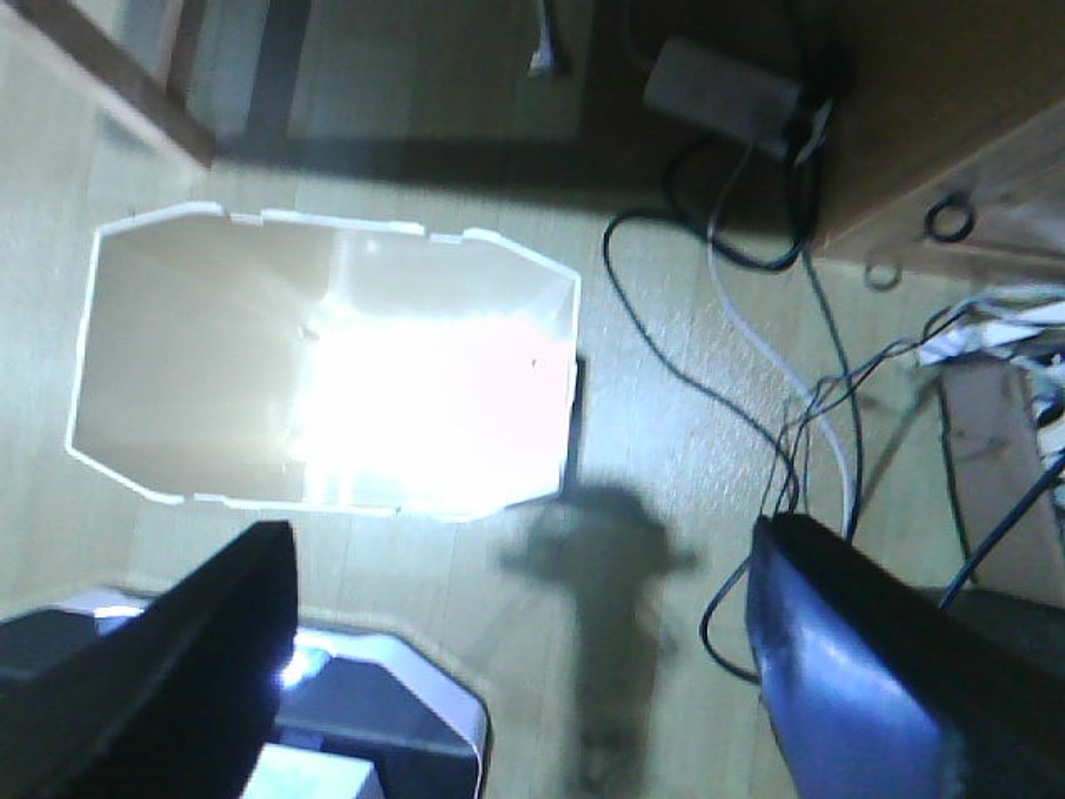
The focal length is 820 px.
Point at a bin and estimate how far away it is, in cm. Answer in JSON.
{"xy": [202, 333], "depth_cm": 72.5}
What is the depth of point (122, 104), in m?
0.778
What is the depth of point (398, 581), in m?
0.962
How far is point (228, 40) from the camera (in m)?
1.036
